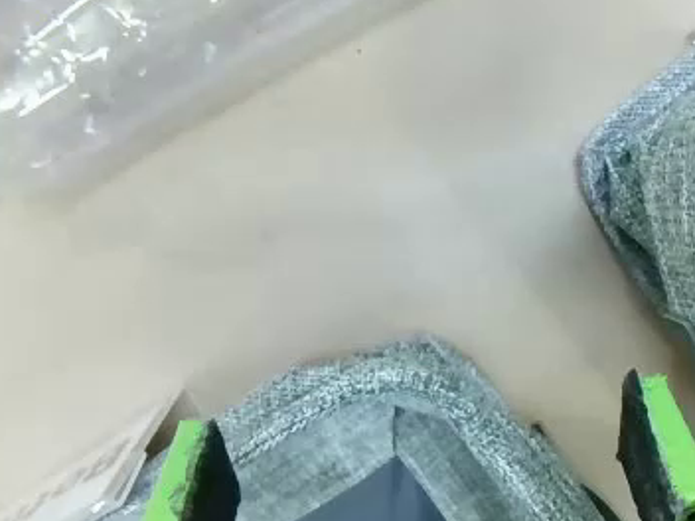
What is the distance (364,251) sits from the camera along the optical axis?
25.4 centimetres

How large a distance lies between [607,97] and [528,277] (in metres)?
0.07

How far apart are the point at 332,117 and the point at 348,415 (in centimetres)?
10.7

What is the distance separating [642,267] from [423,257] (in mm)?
76

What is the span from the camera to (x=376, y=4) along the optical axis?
257 mm

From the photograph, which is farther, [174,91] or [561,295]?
[174,91]

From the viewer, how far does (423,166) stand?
0.25 meters

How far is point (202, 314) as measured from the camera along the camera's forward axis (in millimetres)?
266

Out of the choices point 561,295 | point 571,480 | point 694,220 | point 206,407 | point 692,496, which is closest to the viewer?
point 692,496

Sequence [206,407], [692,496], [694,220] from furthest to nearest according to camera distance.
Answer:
[206,407] → [694,220] → [692,496]

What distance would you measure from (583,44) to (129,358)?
209mm

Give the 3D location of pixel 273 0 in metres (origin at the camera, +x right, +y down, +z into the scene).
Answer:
(-0.029, -0.098, 0.260)

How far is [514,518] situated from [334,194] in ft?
0.43

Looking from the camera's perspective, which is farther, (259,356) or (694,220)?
(259,356)

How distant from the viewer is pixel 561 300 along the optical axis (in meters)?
0.24

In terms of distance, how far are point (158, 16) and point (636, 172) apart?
16.9cm

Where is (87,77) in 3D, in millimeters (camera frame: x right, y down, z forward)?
(-94, -65, 241)

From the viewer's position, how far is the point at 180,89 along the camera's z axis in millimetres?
273

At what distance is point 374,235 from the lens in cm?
25.4

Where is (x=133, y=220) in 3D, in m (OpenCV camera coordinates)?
(-0.085, -0.015, 0.275)

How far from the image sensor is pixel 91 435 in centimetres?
27.5

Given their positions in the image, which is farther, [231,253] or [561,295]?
[231,253]

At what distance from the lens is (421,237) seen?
25.0 centimetres
